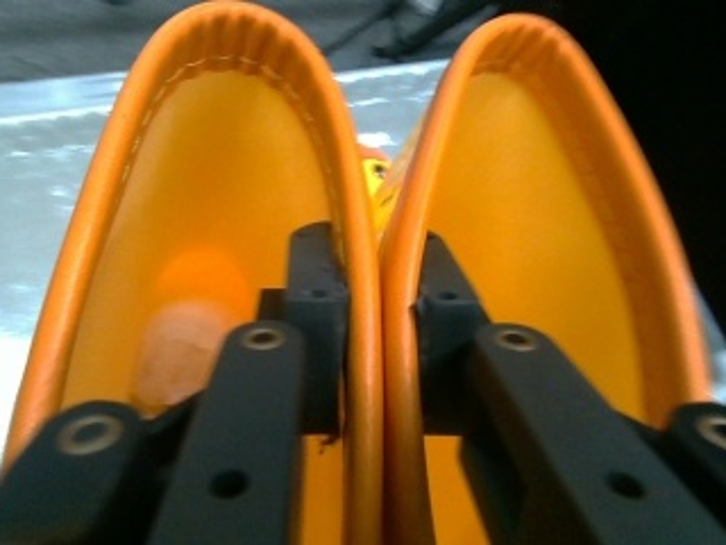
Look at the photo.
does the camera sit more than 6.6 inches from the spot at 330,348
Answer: No.
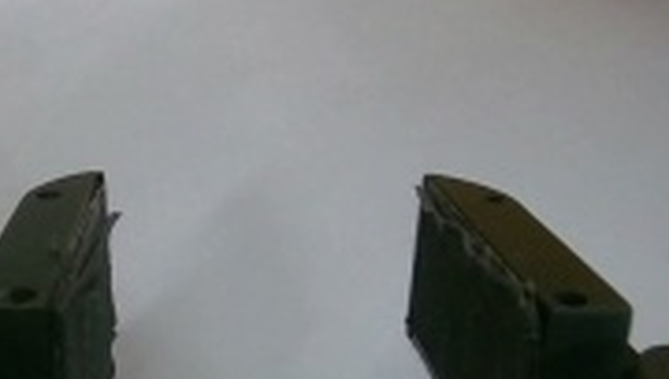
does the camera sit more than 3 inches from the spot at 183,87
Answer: Yes.
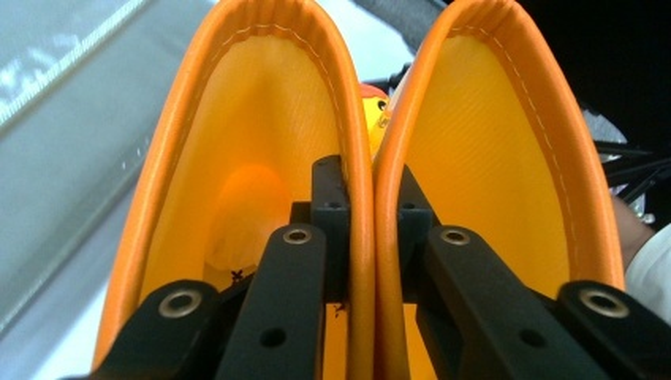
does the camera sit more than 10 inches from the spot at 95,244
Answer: Yes.
